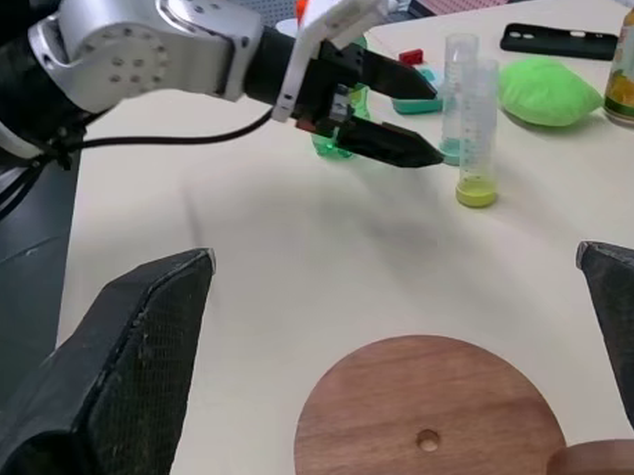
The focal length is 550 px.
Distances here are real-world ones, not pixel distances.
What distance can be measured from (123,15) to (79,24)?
2.6 cm

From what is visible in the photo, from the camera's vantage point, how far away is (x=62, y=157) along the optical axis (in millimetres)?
372

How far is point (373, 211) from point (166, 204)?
0.602ft

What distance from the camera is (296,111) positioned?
0.36 meters

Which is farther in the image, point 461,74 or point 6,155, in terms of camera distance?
point 461,74

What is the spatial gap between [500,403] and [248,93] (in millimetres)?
246

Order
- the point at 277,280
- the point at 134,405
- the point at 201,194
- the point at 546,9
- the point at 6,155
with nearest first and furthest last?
the point at 134,405, the point at 6,155, the point at 277,280, the point at 201,194, the point at 546,9

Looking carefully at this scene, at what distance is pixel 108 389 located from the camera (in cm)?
6.3

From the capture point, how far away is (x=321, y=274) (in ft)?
1.34

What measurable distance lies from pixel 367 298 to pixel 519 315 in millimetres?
103

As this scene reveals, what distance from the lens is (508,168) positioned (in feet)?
1.64

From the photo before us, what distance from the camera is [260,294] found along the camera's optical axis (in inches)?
15.61

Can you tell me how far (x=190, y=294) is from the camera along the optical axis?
0.299 ft

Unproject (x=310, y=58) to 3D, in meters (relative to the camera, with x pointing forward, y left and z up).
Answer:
(0.332, 0.004, 0.110)

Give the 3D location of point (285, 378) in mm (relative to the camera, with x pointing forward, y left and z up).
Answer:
(337, 19, -86)

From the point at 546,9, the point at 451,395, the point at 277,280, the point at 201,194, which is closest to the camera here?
the point at 451,395

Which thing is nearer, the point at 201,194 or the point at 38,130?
the point at 38,130

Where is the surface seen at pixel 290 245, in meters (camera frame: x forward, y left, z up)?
(0.436, 0.021, -0.006)

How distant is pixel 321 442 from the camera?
0.29 m

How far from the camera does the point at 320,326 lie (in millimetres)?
369

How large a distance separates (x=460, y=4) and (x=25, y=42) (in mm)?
981

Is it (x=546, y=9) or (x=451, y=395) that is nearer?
(x=451, y=395)

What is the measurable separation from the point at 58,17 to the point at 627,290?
0.35m
